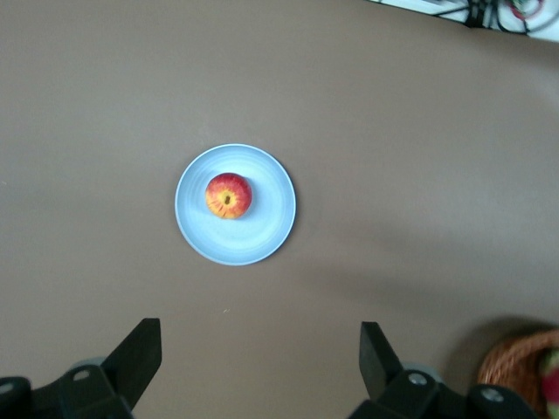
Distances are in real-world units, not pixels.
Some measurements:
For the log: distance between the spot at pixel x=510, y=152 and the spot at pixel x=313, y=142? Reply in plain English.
~32.6 cm
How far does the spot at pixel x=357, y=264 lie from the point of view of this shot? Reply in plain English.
The spot at pixel x=357, y=264 sits about 57.9 cm away.
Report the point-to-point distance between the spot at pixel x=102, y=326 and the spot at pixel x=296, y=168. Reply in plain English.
Somewhere around 44.8 cm.
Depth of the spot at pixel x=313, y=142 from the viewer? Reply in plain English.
Approximately 56.6 cm.
